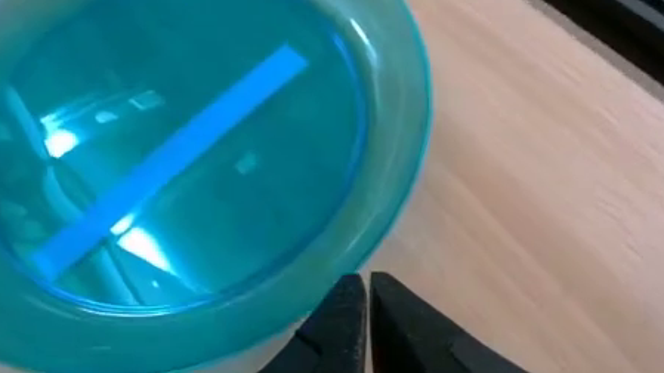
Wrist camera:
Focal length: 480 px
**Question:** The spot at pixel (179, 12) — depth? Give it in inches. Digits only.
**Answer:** 7.3

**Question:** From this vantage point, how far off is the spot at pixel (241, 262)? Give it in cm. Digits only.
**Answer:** 15.3

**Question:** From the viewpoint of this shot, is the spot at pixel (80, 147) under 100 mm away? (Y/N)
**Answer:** N

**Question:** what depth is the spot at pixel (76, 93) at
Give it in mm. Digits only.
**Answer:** 179

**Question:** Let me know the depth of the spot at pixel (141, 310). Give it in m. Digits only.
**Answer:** 0.146

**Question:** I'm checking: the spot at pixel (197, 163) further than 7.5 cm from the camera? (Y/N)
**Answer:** Y

